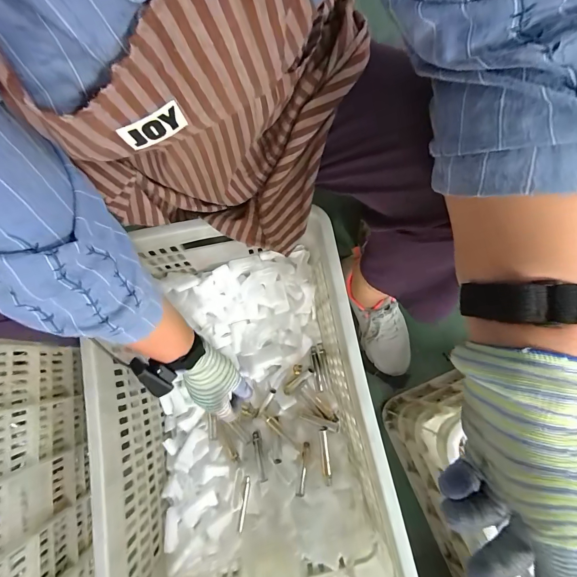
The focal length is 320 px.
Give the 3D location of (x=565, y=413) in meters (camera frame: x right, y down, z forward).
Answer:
(0.145, 0.065, 0.172)

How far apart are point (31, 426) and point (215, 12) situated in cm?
56.1

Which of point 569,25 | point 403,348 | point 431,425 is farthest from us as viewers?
point 403,348

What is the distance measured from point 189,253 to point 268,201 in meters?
0.19

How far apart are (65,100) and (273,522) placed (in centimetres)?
60.2

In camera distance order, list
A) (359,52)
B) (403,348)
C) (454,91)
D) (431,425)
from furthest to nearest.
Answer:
(403,348) → (431,425) → (359,52) → (454,91)

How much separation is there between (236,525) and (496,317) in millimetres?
515

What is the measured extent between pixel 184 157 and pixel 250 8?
6.82 inches

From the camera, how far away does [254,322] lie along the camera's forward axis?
0.63 metres

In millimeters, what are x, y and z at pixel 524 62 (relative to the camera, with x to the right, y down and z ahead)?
(128, -123, 176)

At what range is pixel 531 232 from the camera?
0.20 meters

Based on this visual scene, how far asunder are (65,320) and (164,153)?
0.19 m

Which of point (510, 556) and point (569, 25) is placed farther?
point (510, 556)

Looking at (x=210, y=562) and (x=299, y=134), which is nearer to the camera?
(x=299, y=134)

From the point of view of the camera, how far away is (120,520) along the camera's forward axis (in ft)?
1.29

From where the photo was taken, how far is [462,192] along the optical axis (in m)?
0.22

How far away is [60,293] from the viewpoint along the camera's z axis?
277mm

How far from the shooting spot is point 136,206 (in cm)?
39.1

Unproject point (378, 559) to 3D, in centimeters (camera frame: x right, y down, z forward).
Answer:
(12.5, 37.7, 45.6)

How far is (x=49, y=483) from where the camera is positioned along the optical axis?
1.590 ft

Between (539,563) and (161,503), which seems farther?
(161,503)

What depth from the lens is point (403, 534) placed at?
0.38 m

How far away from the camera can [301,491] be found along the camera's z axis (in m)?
0.51
